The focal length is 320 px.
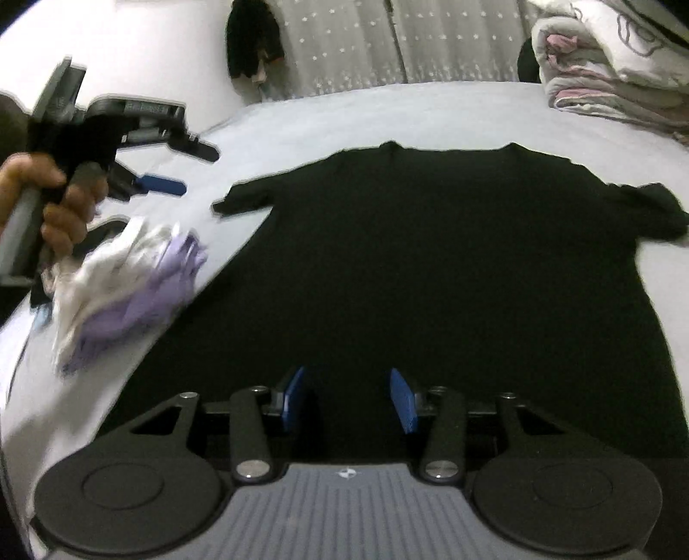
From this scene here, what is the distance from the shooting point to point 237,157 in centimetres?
66.9

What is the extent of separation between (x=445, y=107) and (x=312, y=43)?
6.928 feet

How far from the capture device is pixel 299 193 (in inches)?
15.21

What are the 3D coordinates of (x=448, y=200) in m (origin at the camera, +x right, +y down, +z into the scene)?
(0.100, -0.098, 0.297)

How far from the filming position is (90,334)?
9.39 inches

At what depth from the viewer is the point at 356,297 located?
0.736ft

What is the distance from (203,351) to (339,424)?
0.398ft

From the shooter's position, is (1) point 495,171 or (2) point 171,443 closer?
(2) point 171,443

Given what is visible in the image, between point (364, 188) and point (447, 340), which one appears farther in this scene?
point (364, 188)

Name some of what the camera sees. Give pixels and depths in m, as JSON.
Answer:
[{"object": "black shirt", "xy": [431, 267], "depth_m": 0.229}, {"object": "bed", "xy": [388, 112], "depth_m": 0.702}]

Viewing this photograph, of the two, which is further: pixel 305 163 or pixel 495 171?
pixel 305 163

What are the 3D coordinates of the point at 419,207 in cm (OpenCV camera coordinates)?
(6.9, -8.8, 29.7)

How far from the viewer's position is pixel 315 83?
2.23 meters

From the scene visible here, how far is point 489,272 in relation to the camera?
0.21m

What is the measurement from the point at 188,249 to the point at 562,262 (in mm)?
343

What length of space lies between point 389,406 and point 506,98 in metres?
0.94

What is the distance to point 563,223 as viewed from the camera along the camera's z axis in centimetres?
23.2

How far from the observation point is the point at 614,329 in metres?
0.15
